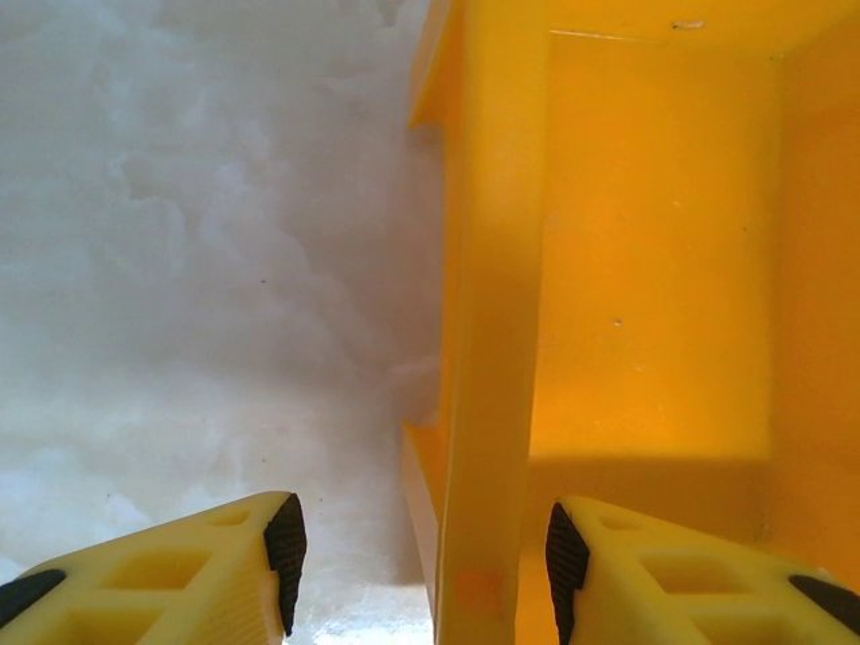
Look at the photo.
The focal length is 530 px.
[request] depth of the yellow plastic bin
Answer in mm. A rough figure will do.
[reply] 150
